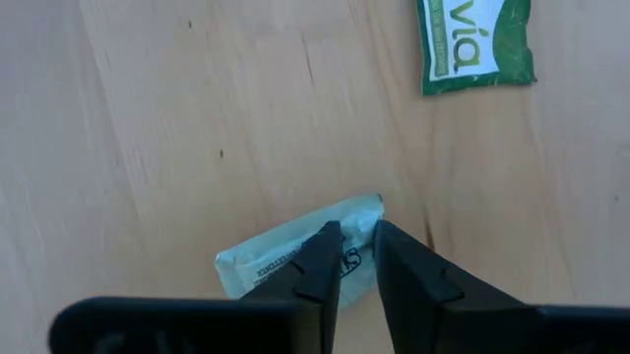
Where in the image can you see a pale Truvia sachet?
(285,257)

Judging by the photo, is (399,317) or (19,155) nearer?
(399,317)

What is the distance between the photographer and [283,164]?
3.82 inches

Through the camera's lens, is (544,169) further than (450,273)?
Yes

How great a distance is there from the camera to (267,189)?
98 mm

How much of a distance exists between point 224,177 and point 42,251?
0.065 metres

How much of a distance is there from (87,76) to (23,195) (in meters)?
0.044

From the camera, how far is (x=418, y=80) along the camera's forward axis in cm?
9.4

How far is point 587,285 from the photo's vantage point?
96 millimetres

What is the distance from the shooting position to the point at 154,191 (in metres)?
0.099

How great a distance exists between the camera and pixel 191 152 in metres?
0.098

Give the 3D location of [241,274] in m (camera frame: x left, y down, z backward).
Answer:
(0.023, 0.028, -0.094)

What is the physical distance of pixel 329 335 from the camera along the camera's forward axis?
0.250 feet

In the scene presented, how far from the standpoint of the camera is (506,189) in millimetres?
95

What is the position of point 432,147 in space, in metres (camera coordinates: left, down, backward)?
(-0.034, -0.010, -0.095)

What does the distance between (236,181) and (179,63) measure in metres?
0.040

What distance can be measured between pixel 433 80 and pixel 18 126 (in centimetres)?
12.9
